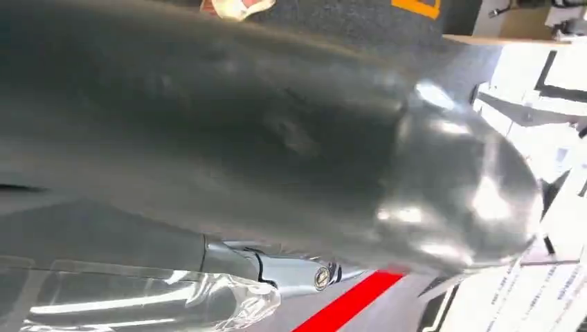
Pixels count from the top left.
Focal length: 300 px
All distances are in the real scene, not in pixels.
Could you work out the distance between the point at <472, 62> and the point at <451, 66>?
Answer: 0.44 m
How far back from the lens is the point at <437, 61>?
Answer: 2.44 m, roughly.
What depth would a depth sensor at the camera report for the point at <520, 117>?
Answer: Around 2.92 m.
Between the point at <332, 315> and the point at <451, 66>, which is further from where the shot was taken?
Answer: The more distant is the point at <451, 66>.
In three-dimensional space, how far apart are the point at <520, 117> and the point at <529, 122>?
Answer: They're about 0.09 m apart.
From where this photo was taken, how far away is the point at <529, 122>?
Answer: Estimated at 2.85 m.
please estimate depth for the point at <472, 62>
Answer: It's roughly 2.90 m from the lens.
